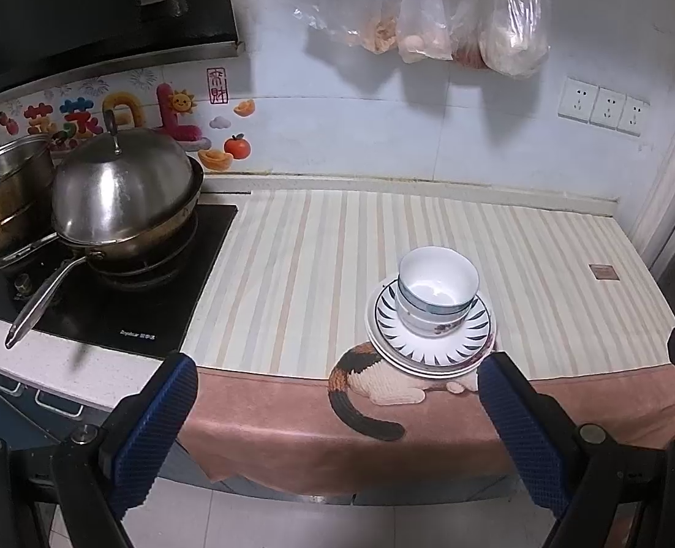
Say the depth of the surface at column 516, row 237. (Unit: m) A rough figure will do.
0.77 m.

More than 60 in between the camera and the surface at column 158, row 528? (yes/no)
No.

